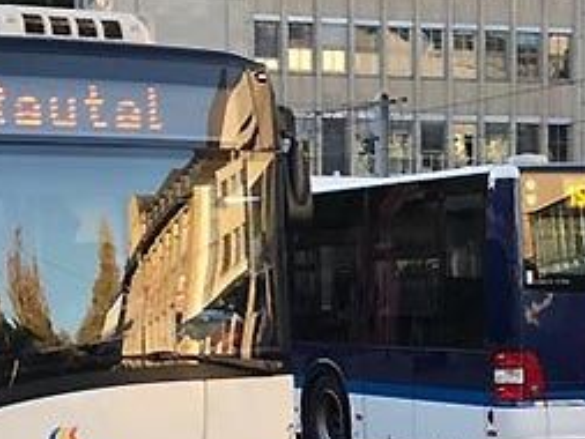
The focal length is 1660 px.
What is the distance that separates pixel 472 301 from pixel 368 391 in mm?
2071

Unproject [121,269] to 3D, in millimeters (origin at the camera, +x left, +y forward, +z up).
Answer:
(817, 7912, -237)

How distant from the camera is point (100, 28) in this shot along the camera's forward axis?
29.0ft

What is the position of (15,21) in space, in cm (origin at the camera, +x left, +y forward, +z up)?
(145, 864, 103)

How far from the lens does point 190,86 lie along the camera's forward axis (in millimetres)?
8341

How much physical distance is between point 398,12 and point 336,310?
150ft

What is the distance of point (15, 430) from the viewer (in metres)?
7.57

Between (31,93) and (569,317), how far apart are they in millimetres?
7277

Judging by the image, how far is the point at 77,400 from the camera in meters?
7.71

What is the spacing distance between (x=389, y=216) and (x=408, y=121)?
45.7 m

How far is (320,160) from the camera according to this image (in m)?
59.8

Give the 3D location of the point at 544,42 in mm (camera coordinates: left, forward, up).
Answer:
(-9419, 63126, 6622)

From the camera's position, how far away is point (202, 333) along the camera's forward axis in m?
8.10

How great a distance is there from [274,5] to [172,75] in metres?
51.6

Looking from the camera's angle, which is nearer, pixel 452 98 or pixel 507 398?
pixel 507 398

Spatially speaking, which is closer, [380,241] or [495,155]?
[380,241]

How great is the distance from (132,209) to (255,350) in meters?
0.95

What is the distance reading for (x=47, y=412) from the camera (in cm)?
764

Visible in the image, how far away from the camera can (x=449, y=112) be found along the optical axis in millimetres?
61707

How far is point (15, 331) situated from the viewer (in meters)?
7.65

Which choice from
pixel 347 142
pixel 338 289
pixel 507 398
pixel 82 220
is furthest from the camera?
pixel 347 142

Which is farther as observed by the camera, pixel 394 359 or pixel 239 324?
pixel 394 359

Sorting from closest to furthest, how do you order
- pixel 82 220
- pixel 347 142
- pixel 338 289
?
pixel 82 220 → pixel 338 289 → pixel 347 142
